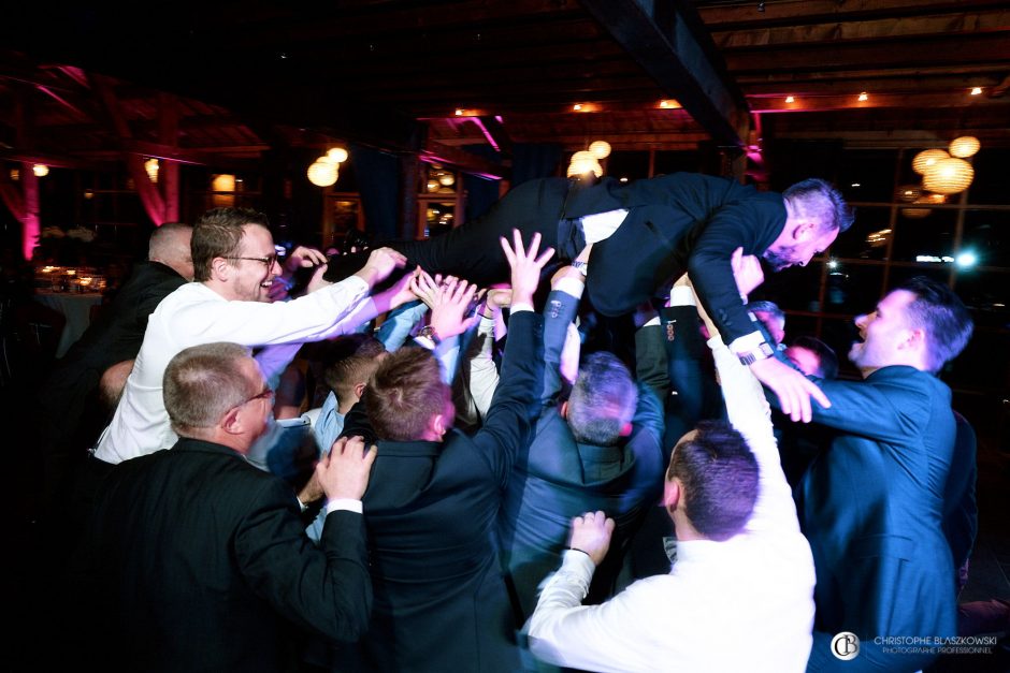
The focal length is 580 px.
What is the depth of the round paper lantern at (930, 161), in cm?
605.9
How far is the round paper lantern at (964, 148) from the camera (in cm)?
607.8
